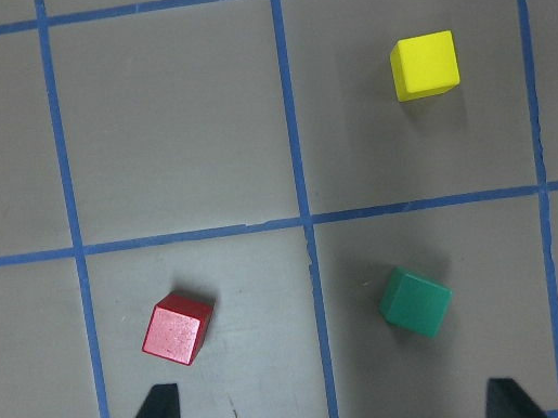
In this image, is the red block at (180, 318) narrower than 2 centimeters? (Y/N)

N

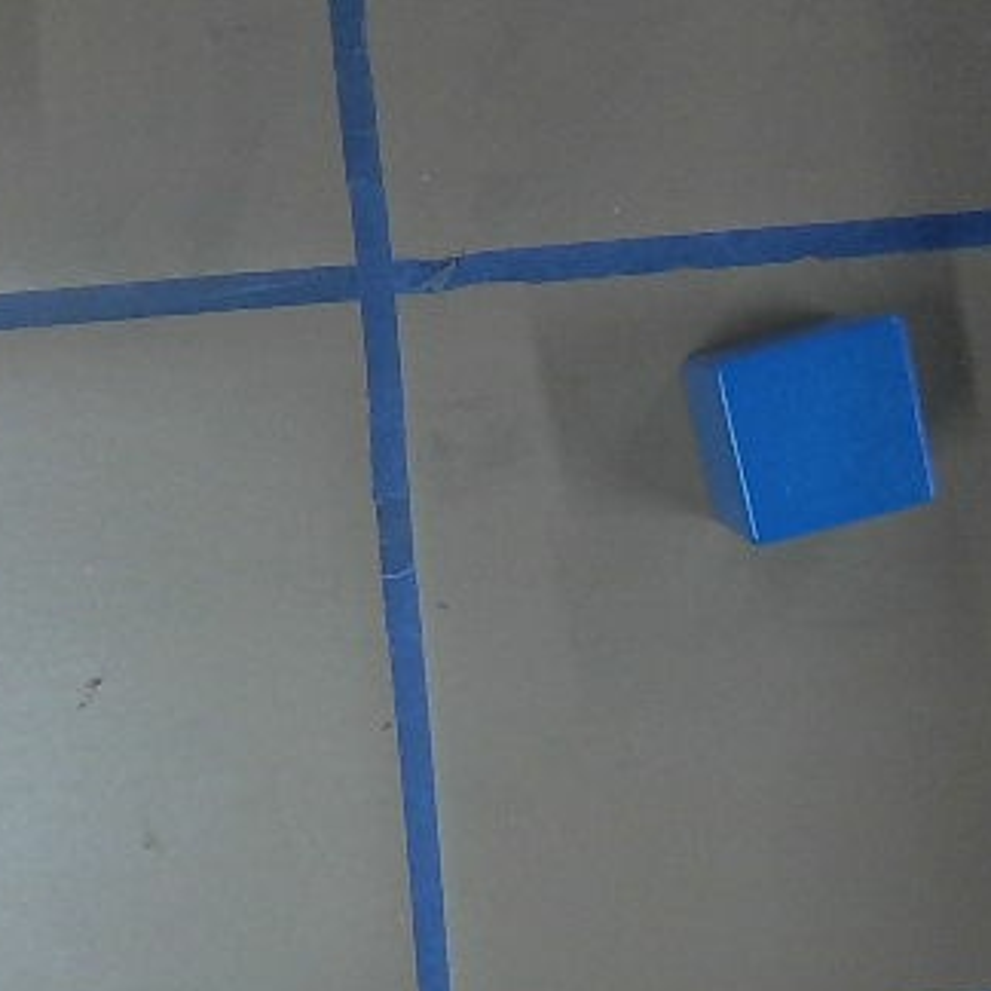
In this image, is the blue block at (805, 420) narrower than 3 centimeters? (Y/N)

N

